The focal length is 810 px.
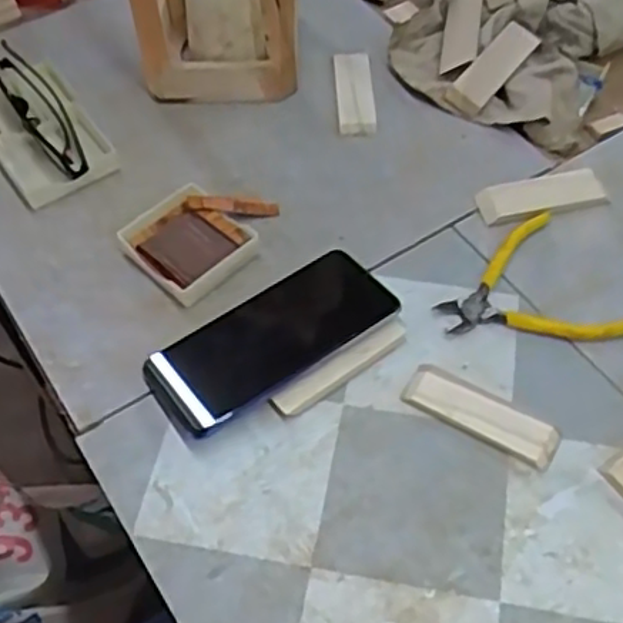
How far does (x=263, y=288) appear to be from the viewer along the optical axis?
562 mm

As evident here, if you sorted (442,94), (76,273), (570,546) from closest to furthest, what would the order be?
(570,546), (76,273), (442,94)

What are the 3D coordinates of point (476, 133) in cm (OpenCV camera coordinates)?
(13.2, -14.2, 64.3)

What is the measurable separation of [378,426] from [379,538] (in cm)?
7.0

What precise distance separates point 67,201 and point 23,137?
0.075 metres

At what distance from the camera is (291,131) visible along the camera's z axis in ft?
2.109

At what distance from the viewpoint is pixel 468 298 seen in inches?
21.56

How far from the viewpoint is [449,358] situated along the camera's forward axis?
52.7 centimetres

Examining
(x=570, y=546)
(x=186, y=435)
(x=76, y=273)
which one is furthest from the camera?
(x=76, y=273)

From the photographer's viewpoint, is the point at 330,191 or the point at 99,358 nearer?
the point at 99,358

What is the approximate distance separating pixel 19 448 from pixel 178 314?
923mm

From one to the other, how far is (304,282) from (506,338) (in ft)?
0.463

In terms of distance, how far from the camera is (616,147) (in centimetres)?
63.2

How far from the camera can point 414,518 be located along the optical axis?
468mm

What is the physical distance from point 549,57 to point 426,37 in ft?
0.349

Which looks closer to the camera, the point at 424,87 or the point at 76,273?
the point at 76,273

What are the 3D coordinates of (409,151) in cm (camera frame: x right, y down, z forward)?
(7.7, -12.5, 63.4)

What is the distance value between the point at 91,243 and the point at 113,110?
0.486 ft

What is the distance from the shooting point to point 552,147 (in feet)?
2.092

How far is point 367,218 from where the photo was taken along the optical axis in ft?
1.966

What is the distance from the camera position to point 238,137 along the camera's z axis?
2.151ft

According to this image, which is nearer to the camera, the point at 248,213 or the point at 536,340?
the point at 536,340

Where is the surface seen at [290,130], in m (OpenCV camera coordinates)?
(-0.017, -0.144, 0.644)
